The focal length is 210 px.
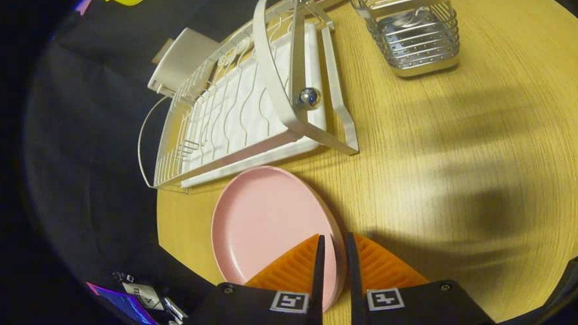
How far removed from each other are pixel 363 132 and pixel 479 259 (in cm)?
16.3

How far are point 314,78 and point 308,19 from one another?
0.217m

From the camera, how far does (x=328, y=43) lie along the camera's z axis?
237 millimetres

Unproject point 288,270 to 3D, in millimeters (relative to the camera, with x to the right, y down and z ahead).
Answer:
(-3, 64, 98)

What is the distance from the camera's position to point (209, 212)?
13.31 inches

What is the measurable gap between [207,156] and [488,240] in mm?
410

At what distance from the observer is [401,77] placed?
0.568 ft

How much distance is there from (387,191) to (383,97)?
10.5 cm

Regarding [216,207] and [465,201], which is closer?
[465,201]

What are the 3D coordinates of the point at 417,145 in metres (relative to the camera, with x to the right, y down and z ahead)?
(0.102, -0.015, 0.149)

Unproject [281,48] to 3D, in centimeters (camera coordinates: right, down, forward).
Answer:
(-2.4, -21.9, 31.4)

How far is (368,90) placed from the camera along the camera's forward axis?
0.196 m

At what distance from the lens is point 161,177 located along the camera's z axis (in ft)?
1.291

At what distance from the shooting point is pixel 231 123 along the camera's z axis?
0.343 meters

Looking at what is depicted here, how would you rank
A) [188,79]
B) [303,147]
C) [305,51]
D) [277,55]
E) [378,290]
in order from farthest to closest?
[188,79] → [277,55] → [305,51] → [303,147] → [378,290]

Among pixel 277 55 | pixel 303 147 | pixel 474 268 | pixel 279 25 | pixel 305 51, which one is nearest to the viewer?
pixel 474 268

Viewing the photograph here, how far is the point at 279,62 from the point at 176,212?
44.3 centimetres

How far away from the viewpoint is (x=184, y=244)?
1.328 feet

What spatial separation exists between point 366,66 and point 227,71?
360 mm

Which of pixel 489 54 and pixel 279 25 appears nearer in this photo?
pixel 489 54

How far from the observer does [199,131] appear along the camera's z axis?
42.8 cm

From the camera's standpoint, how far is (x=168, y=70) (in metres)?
0.421

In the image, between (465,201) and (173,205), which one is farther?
(173,205)
